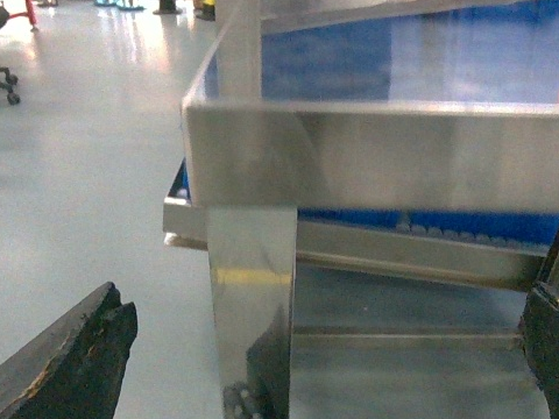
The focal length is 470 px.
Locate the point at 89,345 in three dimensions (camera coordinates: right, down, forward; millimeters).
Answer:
(-33, 23, 82)

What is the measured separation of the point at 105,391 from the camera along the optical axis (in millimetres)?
87

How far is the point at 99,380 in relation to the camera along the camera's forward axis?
0.279 feet

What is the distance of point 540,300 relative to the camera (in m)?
0.093

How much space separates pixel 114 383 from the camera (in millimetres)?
93

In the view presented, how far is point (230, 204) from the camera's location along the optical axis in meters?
0.196

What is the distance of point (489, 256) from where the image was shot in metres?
0.960

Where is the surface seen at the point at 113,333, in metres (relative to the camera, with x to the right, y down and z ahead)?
(-0.032, 0.024, 0.091)

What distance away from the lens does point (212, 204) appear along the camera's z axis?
0.196 metres

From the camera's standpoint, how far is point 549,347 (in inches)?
3.57

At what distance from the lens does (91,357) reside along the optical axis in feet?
0.269
